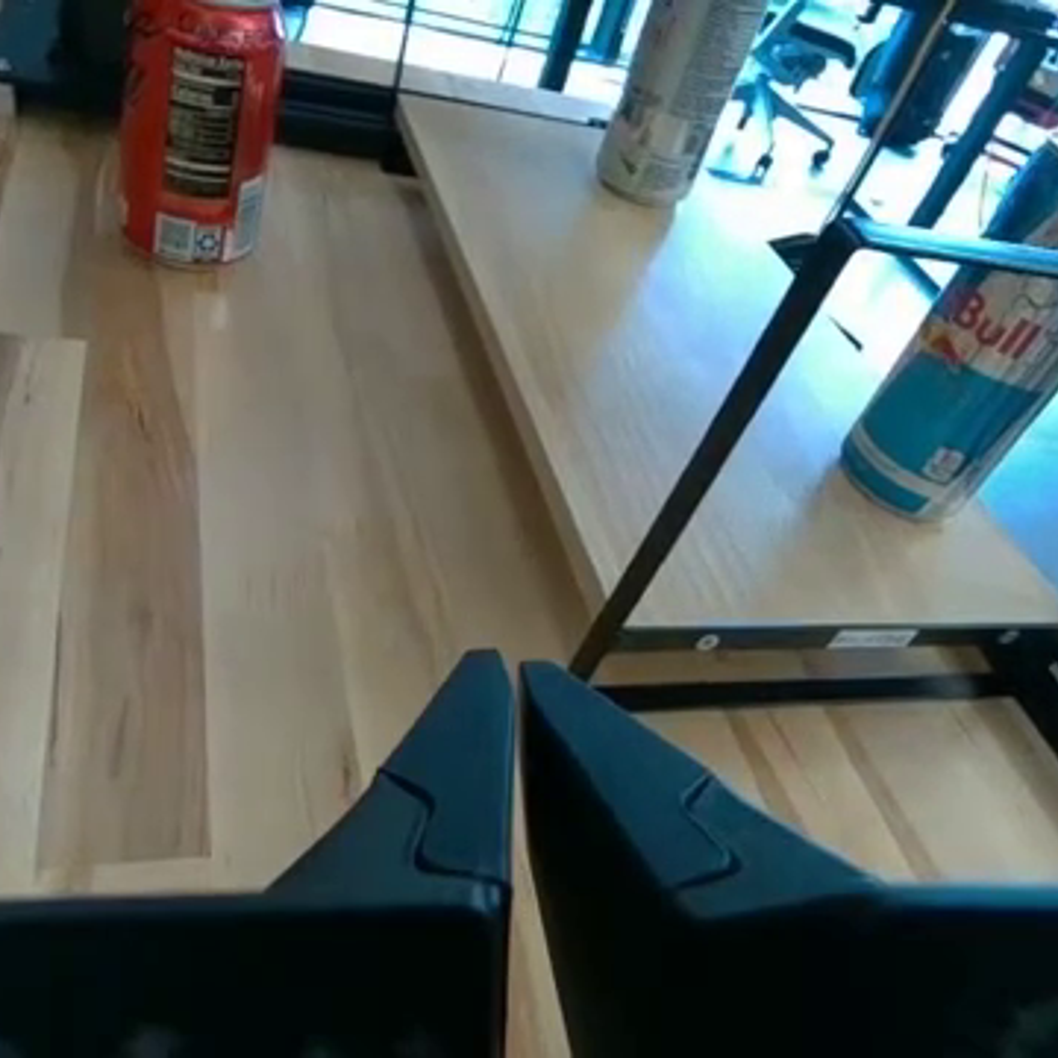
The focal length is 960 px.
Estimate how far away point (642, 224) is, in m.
0.513
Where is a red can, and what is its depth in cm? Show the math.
Location: (174, 157)
Endpoints: (121, 125), (270, 135)
Size in the image = √((270 - 121)² + (135 - 125)²) = 149 px
True size ≈ 6.3 cm
Depth = focal length × true size / size in the image = 960 × 6.3 / 149 = 40.6 cm
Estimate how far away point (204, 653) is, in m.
0.298
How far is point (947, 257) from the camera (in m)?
0.204
